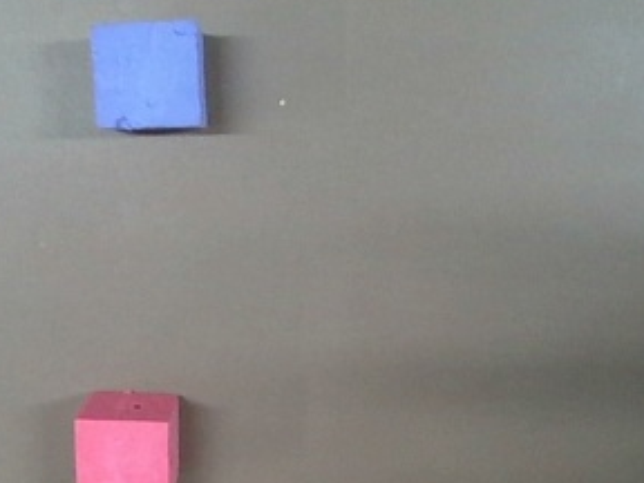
**Question:** Looking at the picture, what's the actual width of the purple cube @ (148,79)? Use millimetres. Roughly is fine. Number only.
**Answer:** 61

**Question:** please estimate depth for the pinkish-red cube @ (124,430)
Use millimetres. Roughly is fine. Number only.
**Answer:** 544

**Question:** How far apart are the pinkish-red cube @ (124,430) and the purple cube @ (148,79) in real space, point to point? Use millimetres. Roughly is fine. Number only.
**Answer:** 213

